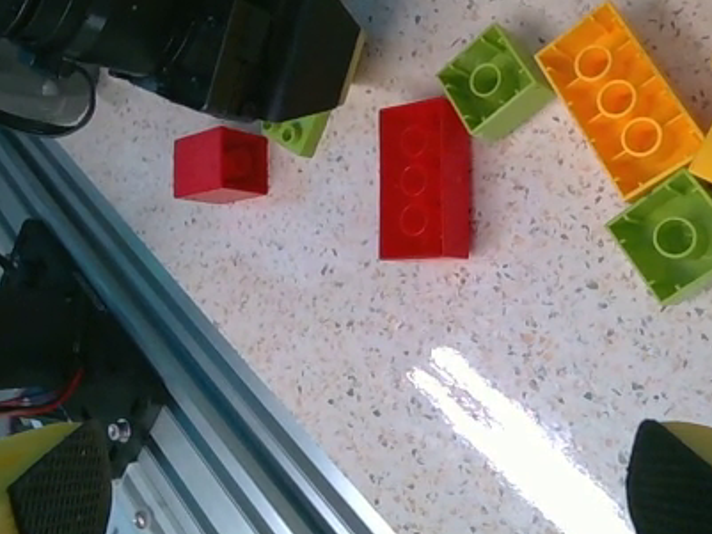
(1) What horizontal direction in the frame should the green brick at (680, 240) be shifted so that it lines up with the gripper?
Solution: left
(2) From the red lego at (423, 139), is the gripper toward the left or right edge of the image?
Solution: left
(3) From the red lego at (423, 139), which vertical direction in the image leads to the green brick at (680, 240)? Say up or down.
Solution: down
(4) Would the fingertips stop short of being level with the green brick at (680, 240) if the gripper moved 0.06 meters the way it points? Yes or no?
Solution: yes
